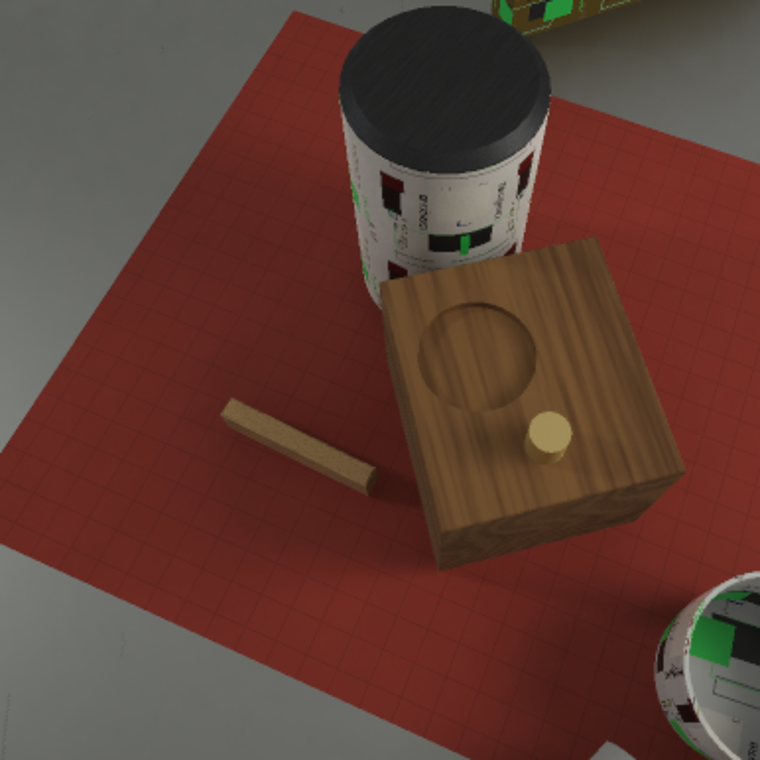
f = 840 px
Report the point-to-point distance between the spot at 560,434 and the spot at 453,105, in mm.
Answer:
103
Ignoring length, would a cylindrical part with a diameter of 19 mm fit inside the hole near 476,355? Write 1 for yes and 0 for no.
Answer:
1
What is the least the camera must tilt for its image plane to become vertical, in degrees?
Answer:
68
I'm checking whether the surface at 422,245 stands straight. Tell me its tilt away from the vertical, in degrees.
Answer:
0
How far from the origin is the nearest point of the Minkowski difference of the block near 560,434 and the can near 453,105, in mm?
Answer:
5
